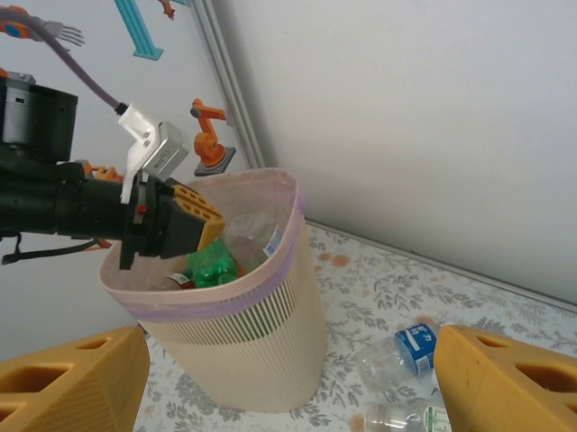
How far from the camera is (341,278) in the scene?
73.1 cm

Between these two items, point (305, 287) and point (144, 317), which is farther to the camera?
point (305, 287)

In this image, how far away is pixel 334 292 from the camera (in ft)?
2.319

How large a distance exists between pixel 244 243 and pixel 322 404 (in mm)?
276

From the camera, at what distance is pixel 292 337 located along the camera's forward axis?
463mm

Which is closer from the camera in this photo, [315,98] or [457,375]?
[457,375]

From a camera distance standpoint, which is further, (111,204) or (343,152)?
(343,152)

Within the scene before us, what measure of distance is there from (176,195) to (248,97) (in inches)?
22.27

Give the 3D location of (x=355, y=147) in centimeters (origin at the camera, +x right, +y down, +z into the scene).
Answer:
(13.7, -14.1, 73.4)

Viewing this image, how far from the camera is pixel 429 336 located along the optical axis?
0.510 metres

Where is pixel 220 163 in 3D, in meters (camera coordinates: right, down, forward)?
(-0.165, -0.124, 0.852)

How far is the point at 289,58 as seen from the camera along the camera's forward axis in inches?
28.49

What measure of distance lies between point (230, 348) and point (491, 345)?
0.392m

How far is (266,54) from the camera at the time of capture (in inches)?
29.94

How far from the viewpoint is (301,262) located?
43.6 cm

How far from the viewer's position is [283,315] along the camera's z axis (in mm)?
435

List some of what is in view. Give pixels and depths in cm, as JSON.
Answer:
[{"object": "table", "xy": [379, 298], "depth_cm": 66.4}]

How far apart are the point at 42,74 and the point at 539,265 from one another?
884mm
